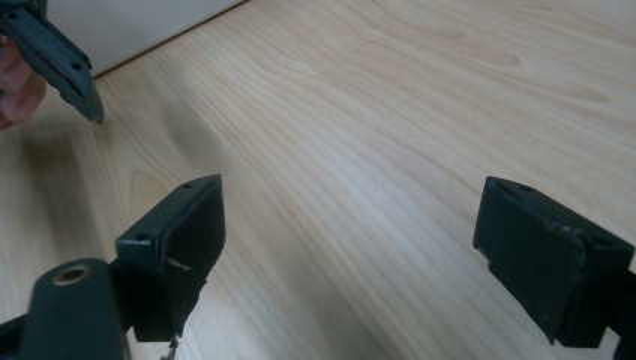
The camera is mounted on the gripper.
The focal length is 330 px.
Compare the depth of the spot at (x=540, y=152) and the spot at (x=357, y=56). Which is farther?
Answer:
the spot at (x=357, y=56)
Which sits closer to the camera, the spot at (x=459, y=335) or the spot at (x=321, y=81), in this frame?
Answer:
the spot at (x=459, y=335)
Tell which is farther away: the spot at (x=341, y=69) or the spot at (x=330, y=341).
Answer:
the spot at (x=341, y=69)
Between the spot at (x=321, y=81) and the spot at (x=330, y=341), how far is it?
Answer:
15.6 cm
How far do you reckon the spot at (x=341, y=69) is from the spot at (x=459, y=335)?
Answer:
17.0 cm
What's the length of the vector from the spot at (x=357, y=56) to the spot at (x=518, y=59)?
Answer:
10.1 cm
